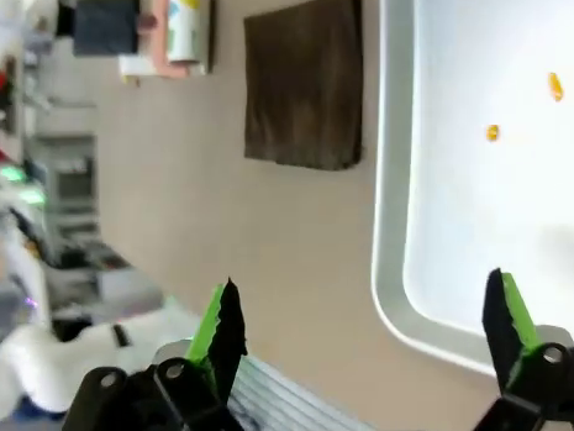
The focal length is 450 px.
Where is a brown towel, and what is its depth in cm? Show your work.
Location: (305, 67)
Endpoints: (303, 4), (303, 166)
Span in pixels = 166 - 4 = 162 px
True span ~ 15.7 cm
Distance = focal length * true span / span in pixels = 450 * 15.7 / 162 = 43.6 cm
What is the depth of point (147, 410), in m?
0.085
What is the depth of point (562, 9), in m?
0.245
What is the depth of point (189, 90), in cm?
60.6
